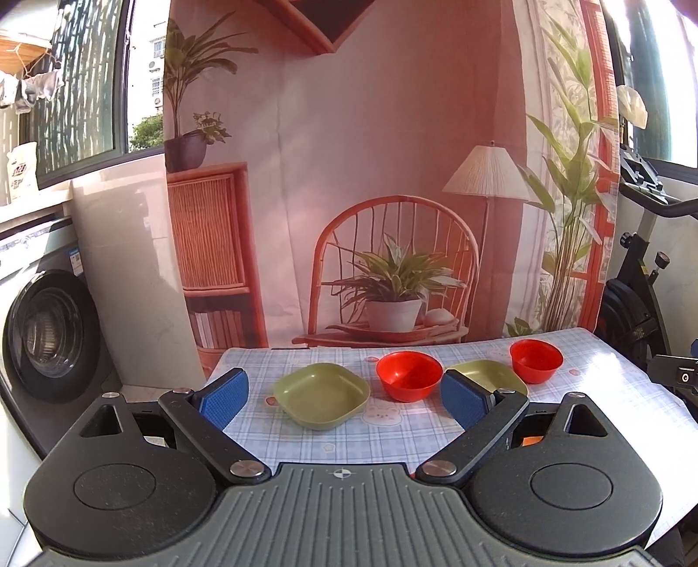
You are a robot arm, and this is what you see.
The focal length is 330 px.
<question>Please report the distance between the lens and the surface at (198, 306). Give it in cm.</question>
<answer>79 centimeters.</answer>
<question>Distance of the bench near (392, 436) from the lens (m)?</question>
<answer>0.48 meters.</answer>
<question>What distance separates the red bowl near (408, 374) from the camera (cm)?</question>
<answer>61 centimeters.</answer>
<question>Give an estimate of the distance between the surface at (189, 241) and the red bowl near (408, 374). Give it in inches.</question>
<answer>23 inches.</answer>
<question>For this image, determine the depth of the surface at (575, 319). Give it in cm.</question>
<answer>85 centimeters.</answer>
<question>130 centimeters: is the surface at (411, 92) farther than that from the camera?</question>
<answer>No.</answer>
